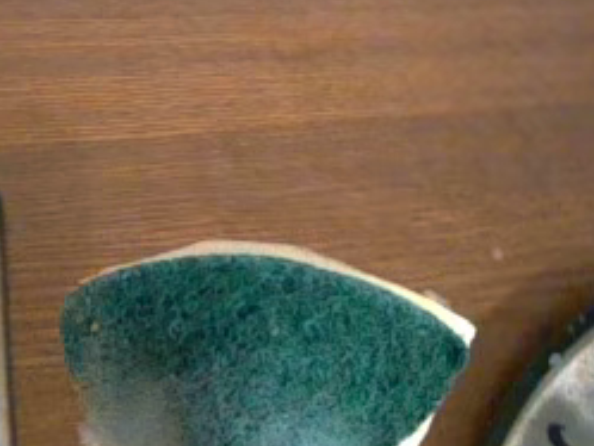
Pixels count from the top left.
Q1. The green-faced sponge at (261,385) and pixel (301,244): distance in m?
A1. 0.269m

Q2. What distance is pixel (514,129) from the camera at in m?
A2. 0.397m

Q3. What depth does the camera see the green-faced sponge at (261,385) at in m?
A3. 0.084m

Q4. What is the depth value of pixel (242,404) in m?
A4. 0.083m

